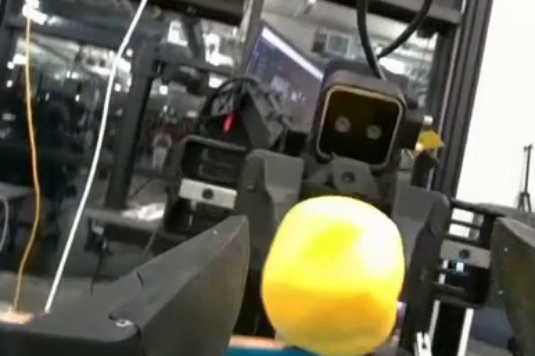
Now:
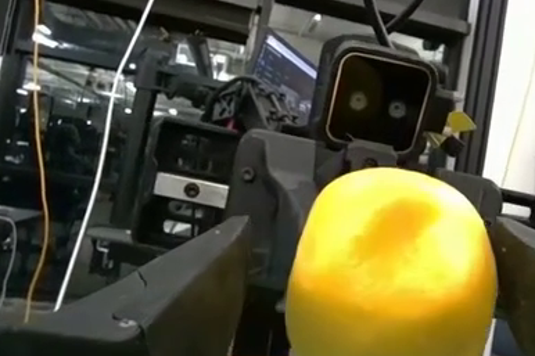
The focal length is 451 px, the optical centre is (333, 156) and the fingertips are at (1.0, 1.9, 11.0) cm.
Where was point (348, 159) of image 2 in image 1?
[331, 173]
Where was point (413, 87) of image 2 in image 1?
[387, 115]
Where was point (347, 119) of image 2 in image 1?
[333, 138]
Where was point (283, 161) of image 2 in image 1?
[276, 178]
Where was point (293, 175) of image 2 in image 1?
[283, 189]
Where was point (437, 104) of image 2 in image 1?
[407, 129]
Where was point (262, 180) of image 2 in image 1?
[261, 191]
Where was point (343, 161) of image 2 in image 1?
[328, 173]
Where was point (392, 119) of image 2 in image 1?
[370, 140]
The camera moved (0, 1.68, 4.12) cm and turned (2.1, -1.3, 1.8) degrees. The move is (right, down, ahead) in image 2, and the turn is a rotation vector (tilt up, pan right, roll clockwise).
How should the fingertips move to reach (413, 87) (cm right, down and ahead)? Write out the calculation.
Match in image 1: (387, 115)
Lens distortion: small
Without the rotation = (387, 115) rotated by (-2.1, 1.3, -1.8) degrees = (396, 130)
Parallax in y = 130 - 87 = 43 px
Pixels from centre = 130 - 156 = -26 px
Depth = (focal length * move down - pixels from centre * move ahead) / parallax = (451 * 1.68 - (-26) * 4.12) / 43 = (757.68 - (-107.12)) / 43 = 864.8 / 43 = 20.1 cm
Right of the camera = (x - centre x) * depth / focal length = (413 - 333) * 20.1 / 451 = 3.6 cm
Down from the camera = (y - centre y) * depth / focal length = (87 - 156) * 20.1 / 451 = -3.1 cm
From the fingertips = (right, down, depth) - fingertips = (3.6, -3.1, 20.1) - (1.0, 1.9, 11.0) = (2.6, -5.0, 9.1) cm
Is that point where the fingertips would close? no
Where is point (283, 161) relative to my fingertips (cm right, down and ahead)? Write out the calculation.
Match in image 1: (276, 178)
Lens distortion: small
Without the rotation = (276, 178) rotated by (-2.1, 1.3, -1.8) degrees = (287, 196)
Parallax in y = 196 - 161 = 35 px
Pixels from centre = 196 - 156 = 40 px
Depth = (focal length * move down - pixels from centre * move ahead) / parallax = (451 * 1.68 - 40 * 4.12) / 35 = (757.68 - 164.8) / 35 = 592.88 / 35 = 16.9 cm
Right of the camera = (x - centre x) * depth / focal length = (283 - 333) * 16.9 / 451 = -1.9 cm
Down from the camera = (y - centre y) * depth / focal length = (161 - 156) * 16.9 / 451 = 0.2 cm
From the fingertips = (right, down, depth) - fingertips = (-1.9, 0.2, 16.9) - (1.0, 1.9, 11.0) = (-2.9, -1.7, 5.9) cm
Is that point where the fingertips would close? no
